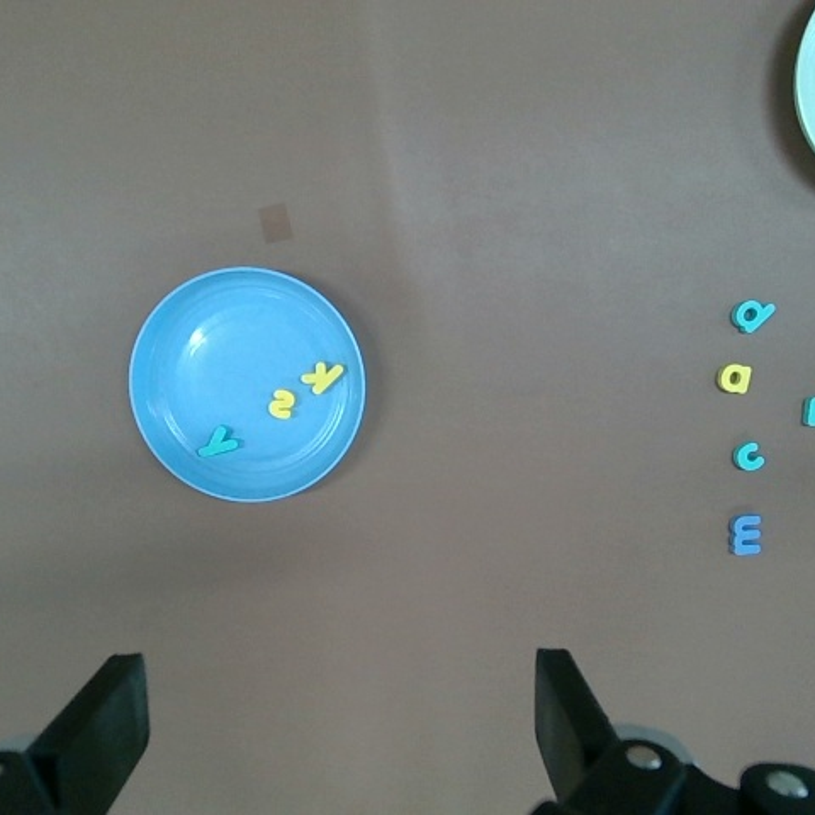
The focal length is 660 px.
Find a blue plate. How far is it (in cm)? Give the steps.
Location: (201, 364)
Edge pixels: (129, 384), (365, 384)
Size in the image = 365 − 129 = 236 px
Physical size ≈ 19.8 cm
Distance from the camera = focal length × physical size ÷ size in the image = 660 × 19.8 ÷ 236 = 55.4 cm
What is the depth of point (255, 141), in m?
0.547
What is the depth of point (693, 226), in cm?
55.7
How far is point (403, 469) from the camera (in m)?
0.587
